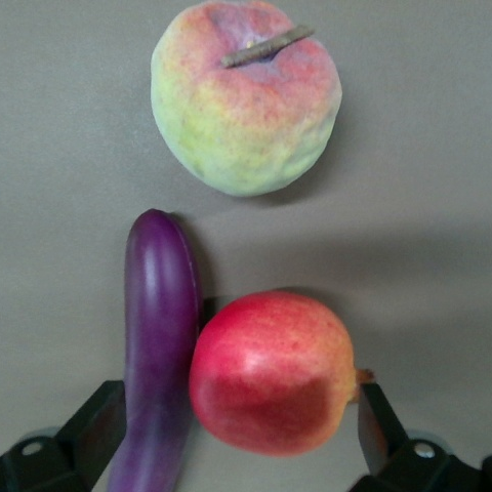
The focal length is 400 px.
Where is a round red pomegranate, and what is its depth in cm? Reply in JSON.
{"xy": [273, 373], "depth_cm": 15.9}
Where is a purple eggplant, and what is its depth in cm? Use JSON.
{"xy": [163, 291], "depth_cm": 18.6}
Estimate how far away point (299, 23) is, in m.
0.205
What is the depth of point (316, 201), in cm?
21.9
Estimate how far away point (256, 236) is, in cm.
22.2
